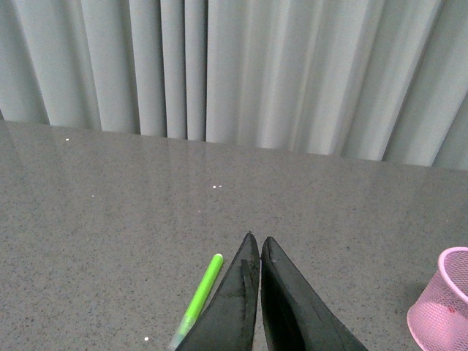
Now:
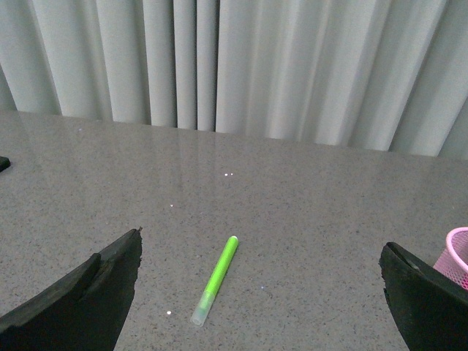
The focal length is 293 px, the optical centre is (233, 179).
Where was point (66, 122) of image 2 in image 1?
[54, 132]
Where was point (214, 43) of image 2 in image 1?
[203, 52]
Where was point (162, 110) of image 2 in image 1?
[151, 119]
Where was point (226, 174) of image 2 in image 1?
[214, 186]
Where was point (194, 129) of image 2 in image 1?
[184, 138]
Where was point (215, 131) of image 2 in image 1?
[205, 140]
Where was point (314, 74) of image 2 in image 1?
[305, 83]
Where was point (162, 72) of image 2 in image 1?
[151, 80]
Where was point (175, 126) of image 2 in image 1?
[164, 136]
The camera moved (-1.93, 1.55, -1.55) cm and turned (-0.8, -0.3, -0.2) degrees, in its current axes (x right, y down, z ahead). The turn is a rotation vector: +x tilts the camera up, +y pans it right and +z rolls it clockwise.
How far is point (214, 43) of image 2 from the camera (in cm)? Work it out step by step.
Match in image 1: (203, 52)
Lens distortion: small
Corrected for the turn = (203, 52) rotated by (0.8, 0.3, 0.2) degrees = (205, 47)
Shift in x = 205 - 214 = -9 px, too small to triangulate
Depth by eye ~ 62.6 cm
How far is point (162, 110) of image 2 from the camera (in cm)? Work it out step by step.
Match in image 1: (151, 119)
Lens distortion: small
Corrected for the turn = (151, 119) rotated by (0.8, 0.3, 0.2) degrees = (153, 115)
Shift in x = 153 - 162 = -9 px, too small to triangulate
Depth by eye ~ 72.6 cm
